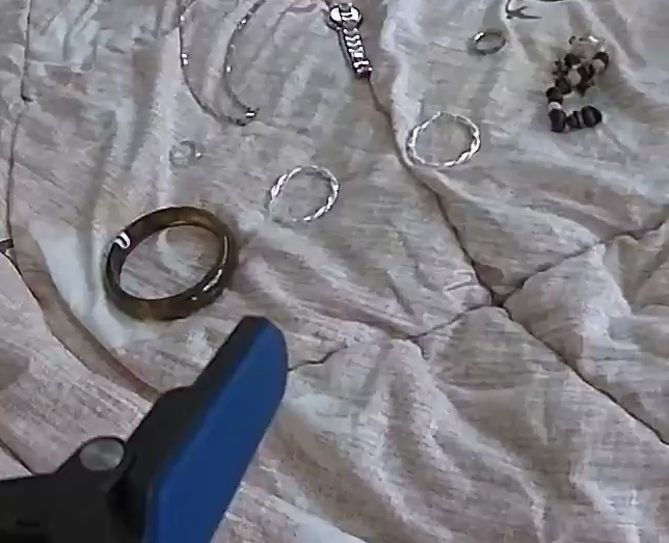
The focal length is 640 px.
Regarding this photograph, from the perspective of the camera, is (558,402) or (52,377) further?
(52,377)

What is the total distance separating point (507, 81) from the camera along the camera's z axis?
1.141ft

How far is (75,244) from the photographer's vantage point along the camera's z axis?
363mm

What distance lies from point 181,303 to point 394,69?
0.184m

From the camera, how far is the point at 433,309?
0.948 ft

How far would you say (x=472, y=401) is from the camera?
0.251 meters

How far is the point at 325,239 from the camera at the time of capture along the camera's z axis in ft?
1.083

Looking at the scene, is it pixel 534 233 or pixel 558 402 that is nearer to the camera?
pixel 558 402

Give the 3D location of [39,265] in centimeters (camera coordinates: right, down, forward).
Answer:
(-18.1, 0.4, 36.0)

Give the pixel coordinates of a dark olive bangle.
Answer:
(170, 264)

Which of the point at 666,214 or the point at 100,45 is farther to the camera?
the point at 100,45

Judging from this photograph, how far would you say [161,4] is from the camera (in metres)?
0.486

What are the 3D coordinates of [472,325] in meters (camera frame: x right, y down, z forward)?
(0.060, 0.025, 0.279)

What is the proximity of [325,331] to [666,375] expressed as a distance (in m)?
0.149

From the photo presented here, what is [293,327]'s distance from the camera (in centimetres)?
29.8

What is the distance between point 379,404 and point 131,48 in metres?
0.355

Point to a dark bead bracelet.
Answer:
(578, 81)

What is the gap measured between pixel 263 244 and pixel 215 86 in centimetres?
14.6

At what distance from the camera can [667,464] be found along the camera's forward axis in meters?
0.201
